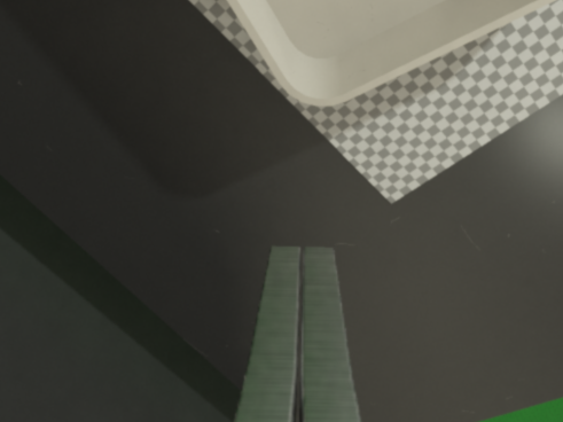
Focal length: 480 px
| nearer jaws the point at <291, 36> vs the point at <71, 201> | point at <291, 36> |
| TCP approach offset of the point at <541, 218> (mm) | 268 |
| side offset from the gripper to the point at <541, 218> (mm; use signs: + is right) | 219 |
